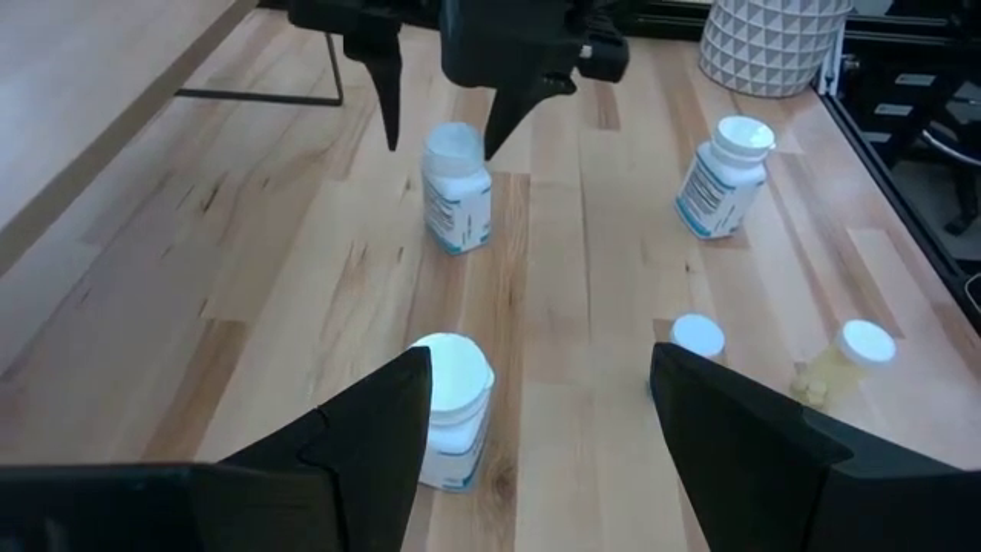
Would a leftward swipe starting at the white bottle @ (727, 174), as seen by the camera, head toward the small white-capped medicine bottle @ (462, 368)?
yes
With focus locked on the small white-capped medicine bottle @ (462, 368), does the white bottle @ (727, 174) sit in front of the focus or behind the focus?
behind the focus
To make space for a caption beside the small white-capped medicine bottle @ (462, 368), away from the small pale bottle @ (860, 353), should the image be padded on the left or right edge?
left
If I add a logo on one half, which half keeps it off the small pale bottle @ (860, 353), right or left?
left
